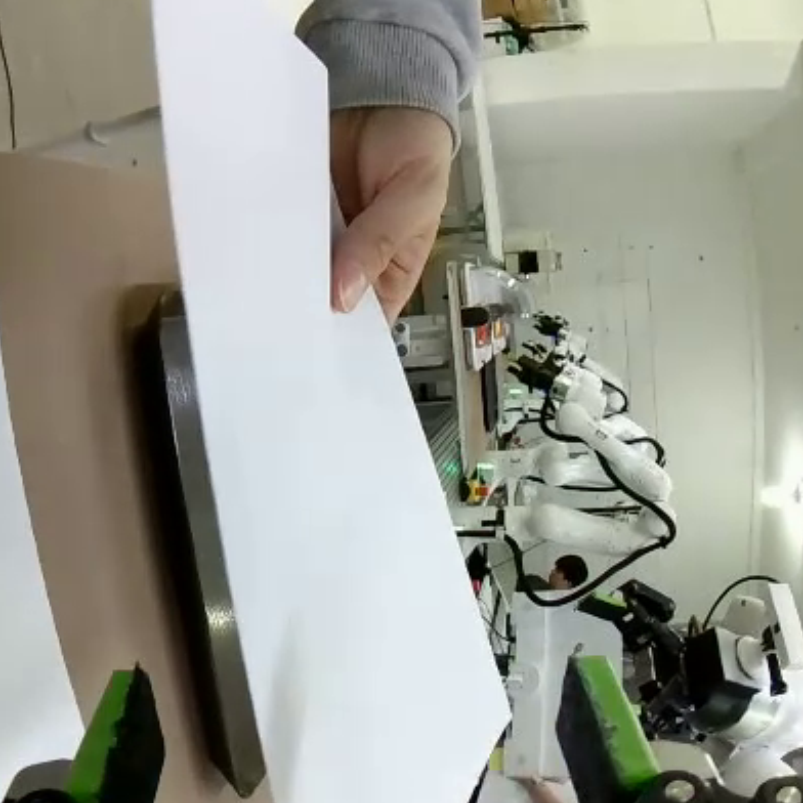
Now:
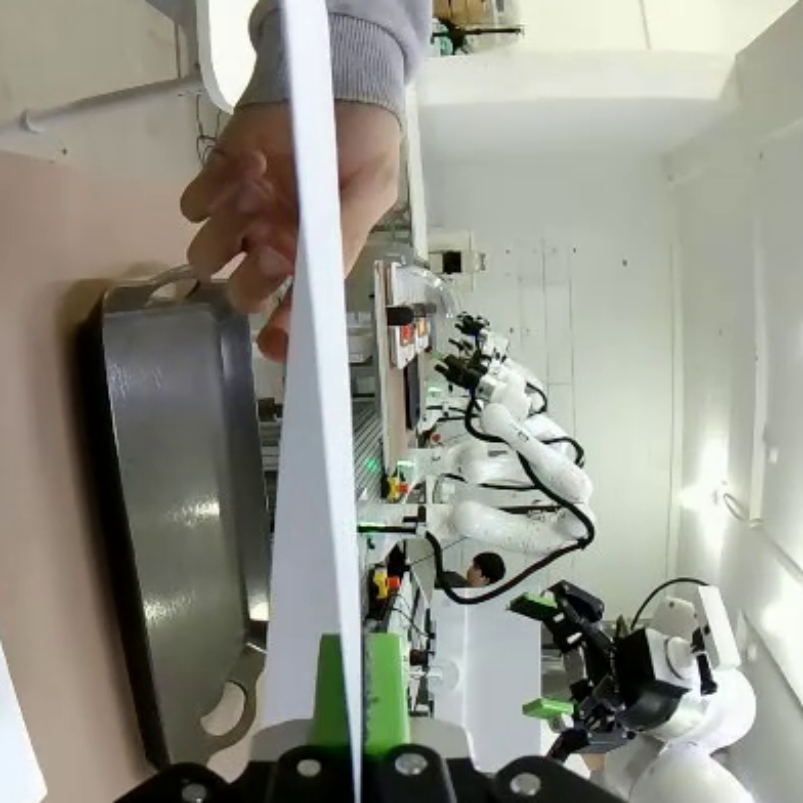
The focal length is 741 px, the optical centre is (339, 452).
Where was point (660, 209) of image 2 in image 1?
[734, 203]
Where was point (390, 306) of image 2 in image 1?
[464, 307]
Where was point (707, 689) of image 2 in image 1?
[778, 689]
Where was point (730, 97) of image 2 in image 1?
[796, 85]
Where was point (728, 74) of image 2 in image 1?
[793, 62]
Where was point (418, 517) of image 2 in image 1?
[497, 520]
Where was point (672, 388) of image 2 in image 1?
[752, 384]
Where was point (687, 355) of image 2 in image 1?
[765, 351]
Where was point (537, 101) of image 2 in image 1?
[605, 97]
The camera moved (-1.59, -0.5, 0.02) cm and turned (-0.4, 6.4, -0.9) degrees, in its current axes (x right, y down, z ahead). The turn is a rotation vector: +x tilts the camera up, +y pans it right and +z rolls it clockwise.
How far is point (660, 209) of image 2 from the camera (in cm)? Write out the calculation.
Same point in image 1: (734, 203)
Lens distortion: too large to triangulate
Estimated depth: about 419.4 cm
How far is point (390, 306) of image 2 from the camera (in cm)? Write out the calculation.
Same point in image 1: (464, 307)
Lens distortion: small
Without the rotation = (464, 307) rotated by (0.4, -6.4, 0.9) degrees = (382, 305)
Disparity in x = 382 - 390 = -8 px, too small to triangulate
Estimated depth: about 195.1 cm
